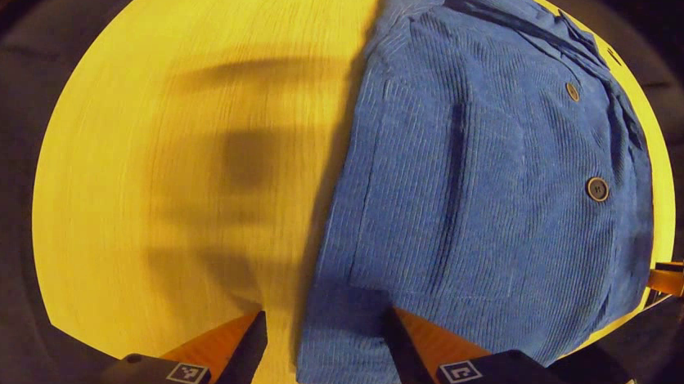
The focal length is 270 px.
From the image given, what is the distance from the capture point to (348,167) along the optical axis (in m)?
0.14

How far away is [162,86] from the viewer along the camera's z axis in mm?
145

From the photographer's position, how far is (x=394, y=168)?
142 millimetres

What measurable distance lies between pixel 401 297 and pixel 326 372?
7.6cm

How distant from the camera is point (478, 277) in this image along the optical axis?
0.447 feet

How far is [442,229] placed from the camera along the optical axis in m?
0.14

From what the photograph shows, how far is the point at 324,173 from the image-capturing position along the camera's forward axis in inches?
5.58

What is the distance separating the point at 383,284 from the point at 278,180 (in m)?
0.09

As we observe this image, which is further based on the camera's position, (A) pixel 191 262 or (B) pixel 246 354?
(A) pixel 191 262

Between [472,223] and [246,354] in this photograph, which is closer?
[246,354]

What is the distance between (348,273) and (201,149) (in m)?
0.12

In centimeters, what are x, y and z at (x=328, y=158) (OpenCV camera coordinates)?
(-0.7, -2.1, 14.2)

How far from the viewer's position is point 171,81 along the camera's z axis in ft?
0.48

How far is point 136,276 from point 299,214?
0.13m

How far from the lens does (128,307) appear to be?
12.9 centimetres

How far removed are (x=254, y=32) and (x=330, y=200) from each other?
0.492ft

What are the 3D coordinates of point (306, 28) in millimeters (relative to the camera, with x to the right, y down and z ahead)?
(-21, -133, 150)

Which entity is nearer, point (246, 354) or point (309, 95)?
point (246, 354)

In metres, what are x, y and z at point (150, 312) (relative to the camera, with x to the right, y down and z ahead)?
(-0.136, 0.093, 0.130)

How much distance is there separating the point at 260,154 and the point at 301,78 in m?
0.06

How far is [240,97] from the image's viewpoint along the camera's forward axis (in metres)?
0.14
